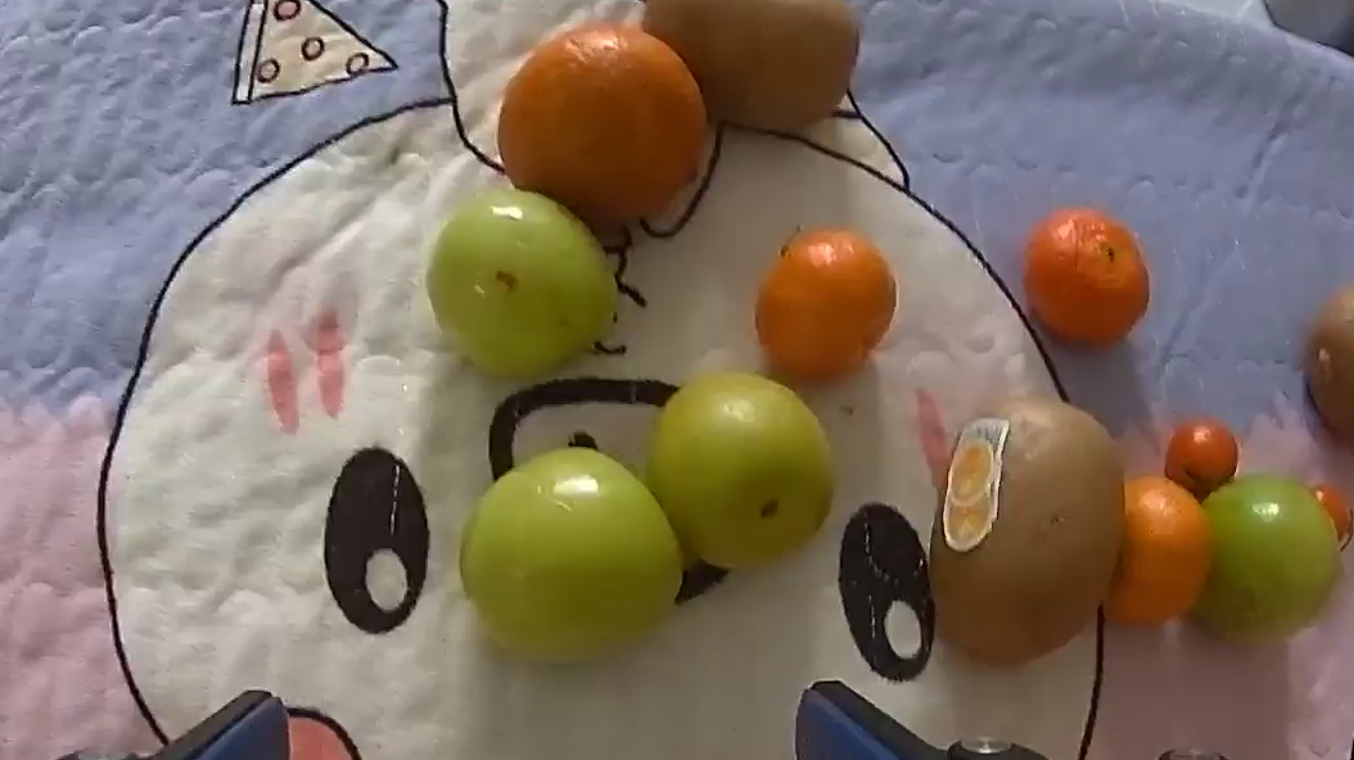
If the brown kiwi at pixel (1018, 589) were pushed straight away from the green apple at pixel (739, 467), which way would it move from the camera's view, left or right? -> right
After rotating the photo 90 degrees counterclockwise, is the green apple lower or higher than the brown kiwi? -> lower
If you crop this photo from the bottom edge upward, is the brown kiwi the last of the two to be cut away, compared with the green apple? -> no
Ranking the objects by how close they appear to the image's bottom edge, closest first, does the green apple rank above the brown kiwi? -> no
